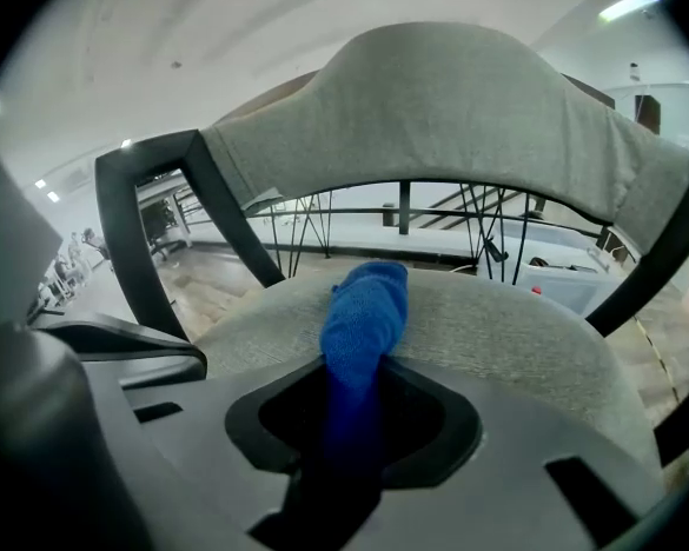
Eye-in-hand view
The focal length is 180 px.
**Question:** Compare the cloth at (363, 311) with the spot at (397, 208): which one is closer to the camera?
**Answer:** That's the cloth at (363, 311).

**Question:** Say whether the spot at (345, 258) is located less than 88 in from the camera that shot this. Write 1 for yes and 0 for no.
**Answer:** 1

**Question:** Pick the farther one: the spot at (305, 112) or the spot at (462, 345).
**Answer:** That's the spot at (305, 112).

**Question:** The spot at (383, 358) is how far from the camera?
**Answer:** I'd estimate 3.7 in.

**Question:** Checking: how far is the spot at (229, 279) from my camera right now?
**Answer:** About 42.7 in.

**Question:** how far the cloth at (363, 311) from the spot at (397, 208)
**Answer:** roughly 38.4 in

**Question:** Length of the straight line joining the spot at (449, 161) and the spot at (383, 358)?
**Answer:** Best guess: 10.0 in.

**Question:** Please give distance of the spot at (462, 345) from the spot at (305, 112).
**Answer:** Straight line: 11.7 in.

